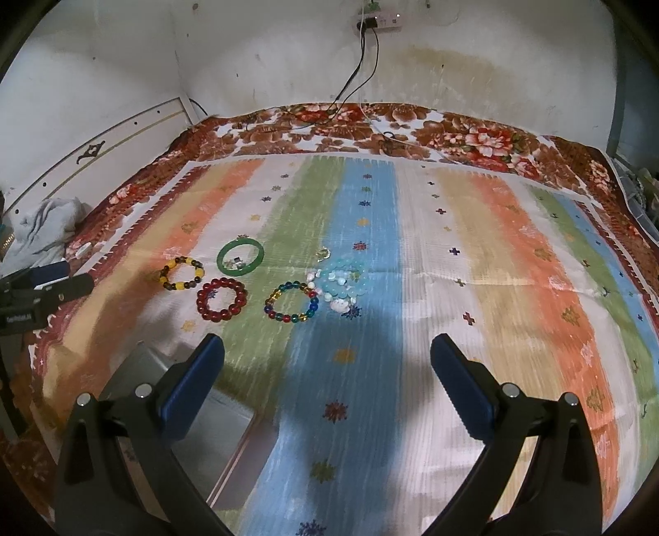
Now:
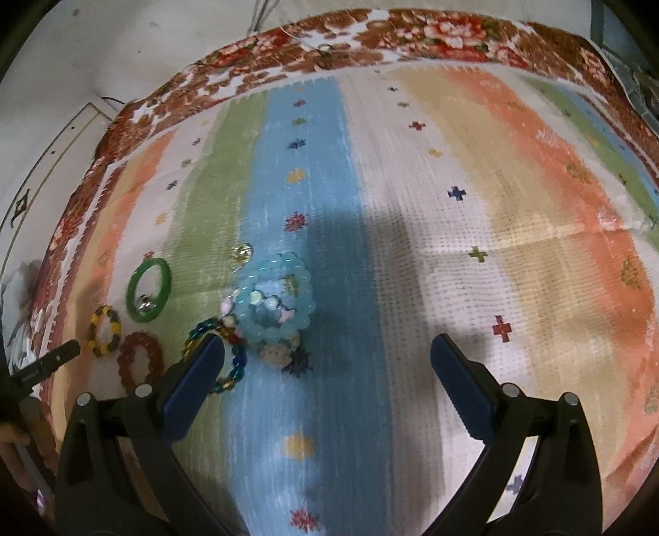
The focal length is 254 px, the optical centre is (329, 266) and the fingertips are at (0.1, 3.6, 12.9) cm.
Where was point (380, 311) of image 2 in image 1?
[402, 295]
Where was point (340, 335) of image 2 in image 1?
[379, 303]
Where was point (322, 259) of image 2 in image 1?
[374, 267]
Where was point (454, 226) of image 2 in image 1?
[449, 266]
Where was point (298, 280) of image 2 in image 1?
[359, 273]
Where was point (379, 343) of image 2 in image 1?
[400, 310]
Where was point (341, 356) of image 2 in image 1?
[378, 312]
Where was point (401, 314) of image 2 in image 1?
[414, 298]
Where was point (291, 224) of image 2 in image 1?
[357, 247]
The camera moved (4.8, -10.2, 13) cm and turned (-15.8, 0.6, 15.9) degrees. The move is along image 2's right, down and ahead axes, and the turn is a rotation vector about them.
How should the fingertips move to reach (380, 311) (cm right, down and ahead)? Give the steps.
Match in image 1: (402, 295)
Lens distortion: small
With the camera's turn undone = (402, 295) rotated by (15.8, -0.6, -15.9) degrees = (396, 204)
Disparity in y = 204 - 311 = -107 px
Pixels from centre = 204 - 266 = -62 px
Depth = (focal length · move down - pixels from centre · move ahead) / disparity = (254 · (-10.2) - (-62) · 13) / (-107) = (-2590.8 - (-806)) / (-107) = -1784.8 / (-107) = 16.7 cm
Right of the camera = (x - centre x) · depth / focal length = (380 - 329) · 16.7 / 254 = 3.4 cm
Down from the camera = (y - centre y) · depth / focal length = (311 - 266) · 16.7 / 254 = 3.0 cm
From the fingertips = (right, down, depth) - fingertips = (3.4, 3.0, 16.7) - (0.1, 3.6, 12.9) = (3.3, -0.6, 3.8) cm
Is that point where the fingertips would close? no
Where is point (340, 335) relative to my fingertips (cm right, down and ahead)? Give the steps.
Match in image 1: (379, 303)
Lens distortion: small
With the camera's turn undone = (379, 303) rotated by (15.8, -0.6, -15.9) degrees = (375, 219)
Disparity in y = 219 - 335 = -116 px
Pixels from centre = 219 - 266 = -47 px
Depth = (focal length · move down - pixels from centre · move ahead) / disparity = (254 · (-10.2) - (-47) · 13) / (-116) = (-2590.8 - (-611)) / (-116) = -1979.8 / (-116) = 17.1 cm
Right of the camera = (x - centre x) · depth / focal length = (340 - 329) · 17.1 / 254 = 0.7 cm
Down from the camera = (y - centre y) · depth / focal length = (335 - 266) · 17.1 / 254 = 4.6 cm
From the fingertips = (right, down, depth) - fingertips = (0.7, 4.6, 17.1) - (0.1, 3.6, 12.9) = (0.6, 1.0, 4.2) cm
Is that point where the fingertips would close? no
